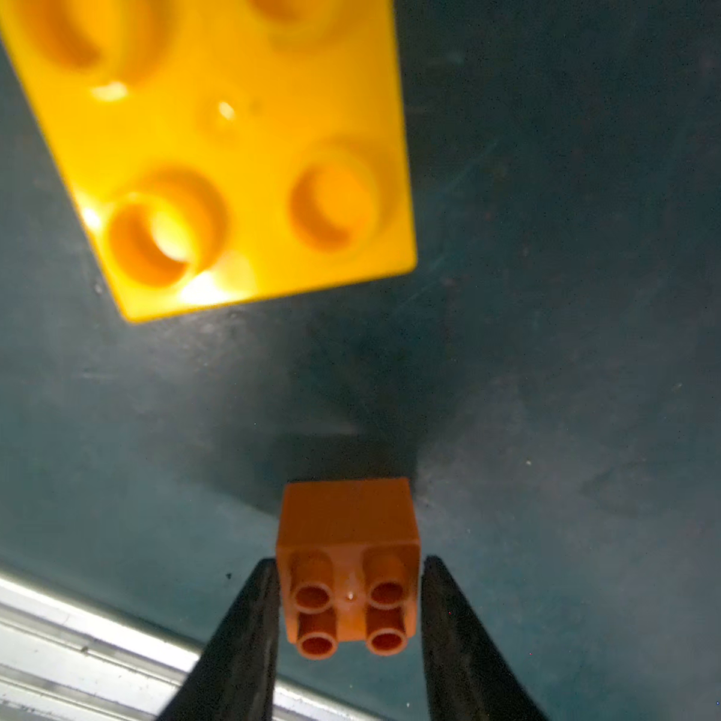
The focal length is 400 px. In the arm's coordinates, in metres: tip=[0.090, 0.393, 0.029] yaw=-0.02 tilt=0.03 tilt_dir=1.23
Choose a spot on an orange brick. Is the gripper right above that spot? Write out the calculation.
Orange brick: pixel (346, 517)
Where the gripper would land: (339, 585)
Error right in the image ≈ 0.002 m
Error up in the image ≈ 0.016 m
Image right, in the arm's axes = (cos(yaw), sin(yaw)) = (cos(-0.02), sin(-0.02)) = (1.000, -0.020)
Image up, in the arm's axes = (-sin(yaw), cos(yaw)) = (0.020, 1.000)
Move = error right × image right + error up × image up = 0.002 × (1.000, -0.020) + 0.016 × (0.020, 1.000) = (0.002, 0.016) m
Goal = tip + move = (0.090, 0.393) + (0.002, 0.016) = (0.092, 0.409) m
Distance to move = √(0.002² + 0.016²) = 0.016 m
Lined up (within 0.02 m)? 0.016 < 0.02, so yes
